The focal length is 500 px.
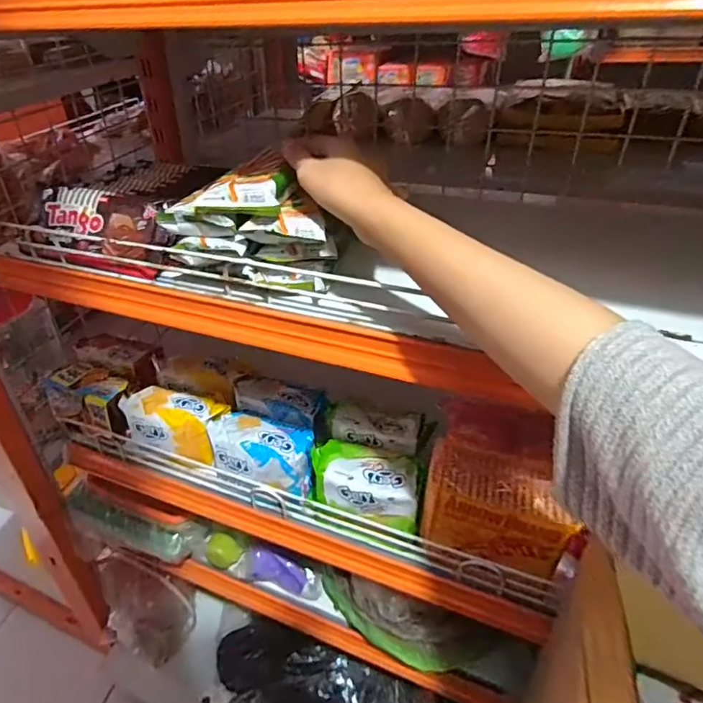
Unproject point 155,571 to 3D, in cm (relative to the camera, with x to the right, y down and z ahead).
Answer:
(-34.8, 37.2, 88.1)

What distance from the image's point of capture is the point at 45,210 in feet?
1.582

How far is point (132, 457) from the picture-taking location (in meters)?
0.672

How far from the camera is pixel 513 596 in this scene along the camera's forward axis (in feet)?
1.836

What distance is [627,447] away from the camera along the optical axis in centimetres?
24.1

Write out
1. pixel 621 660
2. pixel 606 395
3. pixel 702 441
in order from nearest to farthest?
1. pixel 702 441
2. pixel 606 395
3. pixel 621 660

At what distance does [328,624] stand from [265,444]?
0.319 metres

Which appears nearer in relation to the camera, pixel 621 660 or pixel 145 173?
pixel 621 660

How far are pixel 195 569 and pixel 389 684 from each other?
13.92 inches

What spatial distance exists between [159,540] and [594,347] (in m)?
0.695

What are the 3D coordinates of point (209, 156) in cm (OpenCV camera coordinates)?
(-24.4, -33.2, 79.3)

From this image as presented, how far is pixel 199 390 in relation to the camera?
69.7cm

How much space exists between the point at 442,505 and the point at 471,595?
0.128 m

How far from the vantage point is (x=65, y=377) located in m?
0.690

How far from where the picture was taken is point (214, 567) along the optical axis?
2.559 ft

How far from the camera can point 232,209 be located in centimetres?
39.0

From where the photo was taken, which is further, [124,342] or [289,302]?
[124,342]

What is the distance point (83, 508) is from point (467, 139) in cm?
86.9

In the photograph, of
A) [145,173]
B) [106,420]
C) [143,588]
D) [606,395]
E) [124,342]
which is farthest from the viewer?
[143,588]

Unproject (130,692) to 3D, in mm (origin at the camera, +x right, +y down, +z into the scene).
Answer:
(-420, 619, 962)

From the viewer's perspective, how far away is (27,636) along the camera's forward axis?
3.447ft

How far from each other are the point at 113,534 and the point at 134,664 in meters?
0.376

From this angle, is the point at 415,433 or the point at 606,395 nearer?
the point at 606,395
